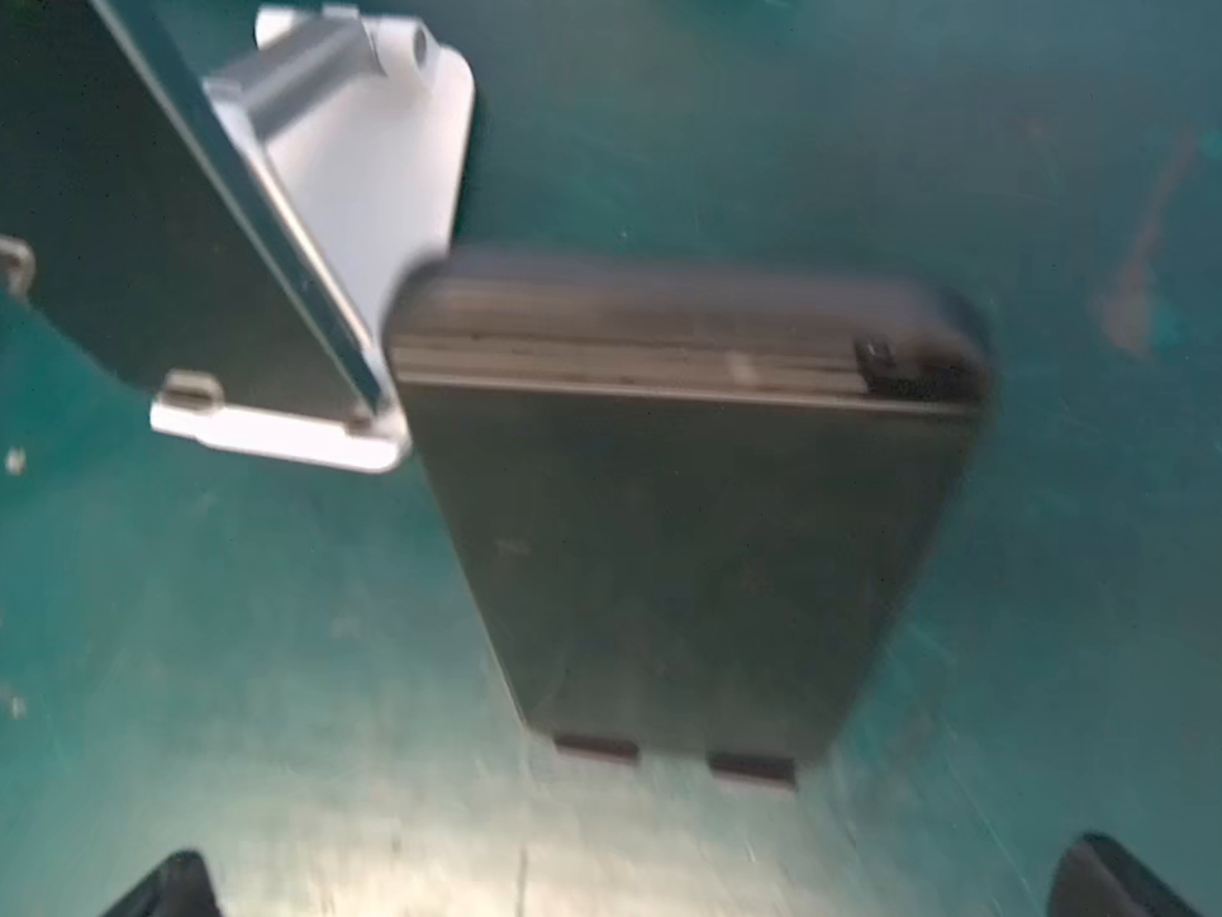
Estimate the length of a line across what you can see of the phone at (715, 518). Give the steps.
Real span ≈ 6.7 cm
Edges: (437, 498), (930, 535)
Apparent span = √((930 − 437)² + (535 − 498)²) = 494 px
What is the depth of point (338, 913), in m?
0.21
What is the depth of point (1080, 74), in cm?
22.4
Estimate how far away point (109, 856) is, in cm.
22.5
